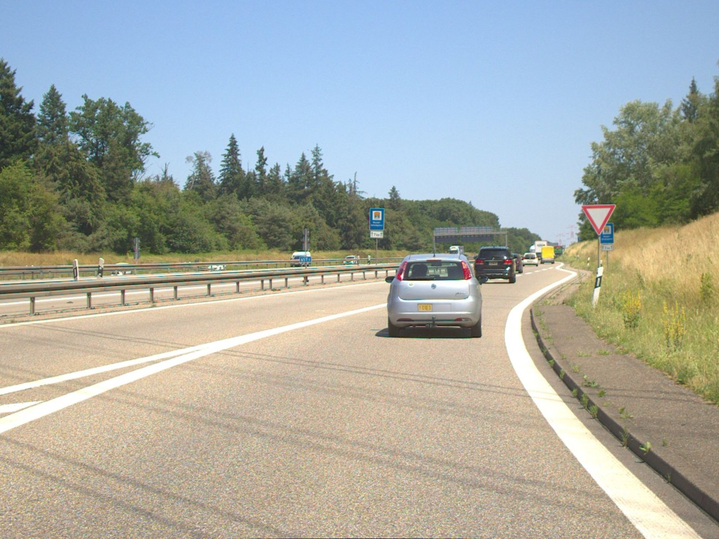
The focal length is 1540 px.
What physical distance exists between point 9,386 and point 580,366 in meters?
6.86

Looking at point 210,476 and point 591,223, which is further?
point 591,223

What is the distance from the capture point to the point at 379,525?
28.2 feet

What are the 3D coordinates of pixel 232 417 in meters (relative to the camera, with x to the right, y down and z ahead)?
(-1.17, 1.36, 14.16)

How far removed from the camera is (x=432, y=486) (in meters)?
10.1

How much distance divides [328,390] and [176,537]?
28.9 feet

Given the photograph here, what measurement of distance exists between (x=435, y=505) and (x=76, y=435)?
425cm

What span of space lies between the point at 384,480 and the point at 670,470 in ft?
6.61

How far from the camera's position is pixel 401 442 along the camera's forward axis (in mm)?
12449

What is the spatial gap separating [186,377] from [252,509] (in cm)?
933

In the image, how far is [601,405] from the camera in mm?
14993

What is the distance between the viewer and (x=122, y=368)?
64.7ft

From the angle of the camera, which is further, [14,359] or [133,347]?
[133,347]

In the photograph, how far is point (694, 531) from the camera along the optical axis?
8612 millimetres

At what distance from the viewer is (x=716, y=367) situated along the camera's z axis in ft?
54.6

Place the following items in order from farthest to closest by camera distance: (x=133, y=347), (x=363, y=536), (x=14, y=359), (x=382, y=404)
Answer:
(x=133, y=347)
(x=14, y=359)
(x=382, y=404)
(x=363, y=536)

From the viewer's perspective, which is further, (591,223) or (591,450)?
(591,223)

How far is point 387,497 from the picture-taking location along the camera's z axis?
9.61m

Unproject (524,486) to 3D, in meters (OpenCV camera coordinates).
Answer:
(1.08, 1.42, 10.14)

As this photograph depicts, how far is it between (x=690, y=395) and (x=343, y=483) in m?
5.84

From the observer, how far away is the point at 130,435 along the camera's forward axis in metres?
12.7

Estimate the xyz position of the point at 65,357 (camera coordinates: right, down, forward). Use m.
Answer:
(-4.11, 1.23, 21.51)

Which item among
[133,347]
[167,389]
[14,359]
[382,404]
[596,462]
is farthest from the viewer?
[133,347]
